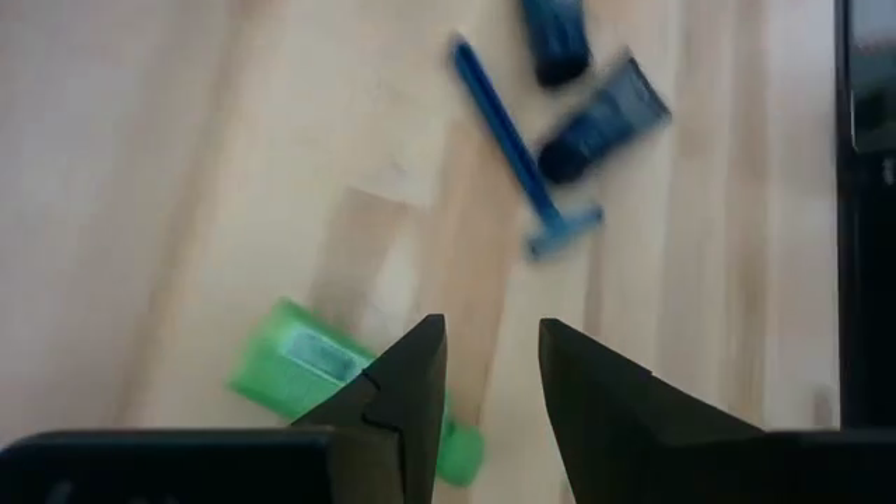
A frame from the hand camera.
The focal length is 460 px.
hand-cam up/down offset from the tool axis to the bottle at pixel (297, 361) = down by 32 mm
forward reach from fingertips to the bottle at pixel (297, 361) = 37 mm
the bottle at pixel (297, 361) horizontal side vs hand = left
